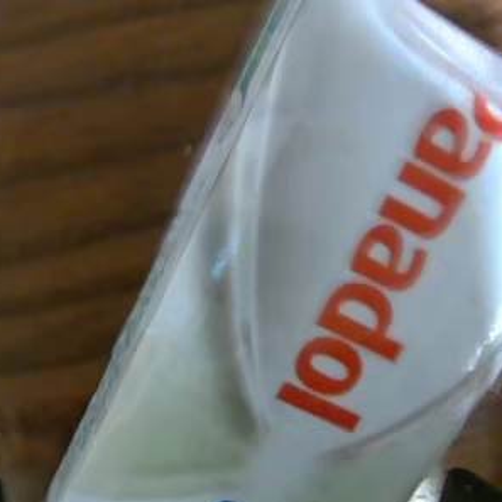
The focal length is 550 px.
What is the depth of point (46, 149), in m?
0.09
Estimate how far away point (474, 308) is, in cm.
7.0
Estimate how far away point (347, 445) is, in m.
0.07
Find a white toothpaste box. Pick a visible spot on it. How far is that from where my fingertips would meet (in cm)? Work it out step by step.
Where the fingertips would meet: at (203, 499), depth ≈ 9.5 cm
White toothpaste box: at (413, 169), depth ≈ 6.5 cm
Ahead = object depth - fingertip depth = 6.5 - 9.5 = -3.0 cm
Right of the fingertips ≈ 2.5 cm
Down from the fingertips ≈ -5.0 cm
Straight-line distance = √(ahead² + right² + down²) = √((-3.0)² + 2.5² + (-5.0)²) = 6.3 cm
